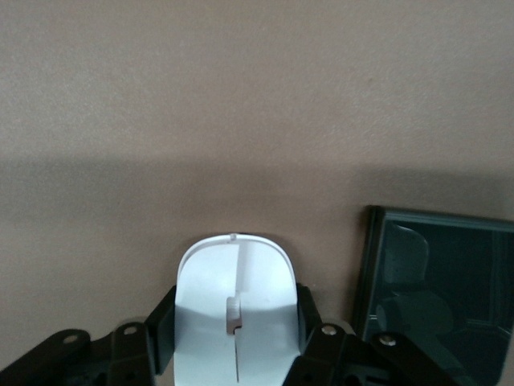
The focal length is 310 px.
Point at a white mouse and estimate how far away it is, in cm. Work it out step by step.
Pixel: (235, 310)
Endpoints: (175, 310), (296, 310)
Size in pixels = 296 − 175 = 121 px
Real size ≈ 5.4 cm
Distance = focal length × real size ÷ size in pixels = 310 × 5.4 ÷ 121 = 13.8 cm
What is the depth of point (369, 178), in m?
0.143
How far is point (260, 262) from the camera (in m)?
0.138
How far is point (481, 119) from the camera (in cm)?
14.1
